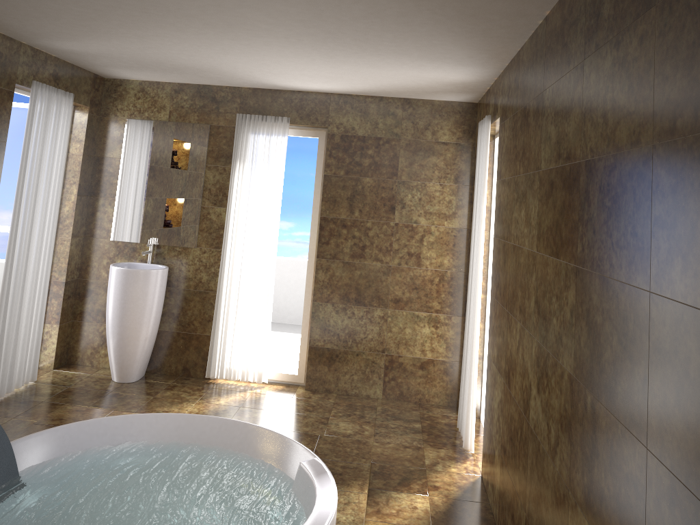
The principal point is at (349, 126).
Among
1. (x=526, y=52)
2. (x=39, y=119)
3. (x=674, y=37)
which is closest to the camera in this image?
(x=674, y=37)

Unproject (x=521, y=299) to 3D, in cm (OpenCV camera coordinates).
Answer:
(82, 82, 282)

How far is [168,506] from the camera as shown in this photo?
2796 mm

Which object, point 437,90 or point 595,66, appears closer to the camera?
point 595,66

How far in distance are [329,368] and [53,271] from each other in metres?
2.45

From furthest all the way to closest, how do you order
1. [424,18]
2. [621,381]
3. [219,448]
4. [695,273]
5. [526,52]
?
[219,448] > [526,52] > [424,18] > [621,381] > [695,273]

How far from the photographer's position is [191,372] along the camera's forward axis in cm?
497

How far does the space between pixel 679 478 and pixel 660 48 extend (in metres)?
0.95

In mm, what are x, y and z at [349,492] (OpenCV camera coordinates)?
(-2, 1849, 2986)

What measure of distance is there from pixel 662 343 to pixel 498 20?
181 centimetres

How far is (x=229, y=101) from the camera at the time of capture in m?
5.24

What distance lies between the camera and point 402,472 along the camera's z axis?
3.54 metres

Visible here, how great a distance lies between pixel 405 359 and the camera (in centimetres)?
484

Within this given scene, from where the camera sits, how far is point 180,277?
5.07 meters

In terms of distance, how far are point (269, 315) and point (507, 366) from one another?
2470 mm

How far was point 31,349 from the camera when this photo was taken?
176 inches

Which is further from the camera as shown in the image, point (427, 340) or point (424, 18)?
point (427, 340)

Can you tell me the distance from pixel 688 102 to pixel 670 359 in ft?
1.85

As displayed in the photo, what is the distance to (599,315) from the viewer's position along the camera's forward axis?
5.74ft

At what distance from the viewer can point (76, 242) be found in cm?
507

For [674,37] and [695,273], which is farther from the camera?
[674,37]

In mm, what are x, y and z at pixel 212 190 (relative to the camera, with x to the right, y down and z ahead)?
(-1201, 556, 5153)

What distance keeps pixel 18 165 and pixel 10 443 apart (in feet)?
8.68
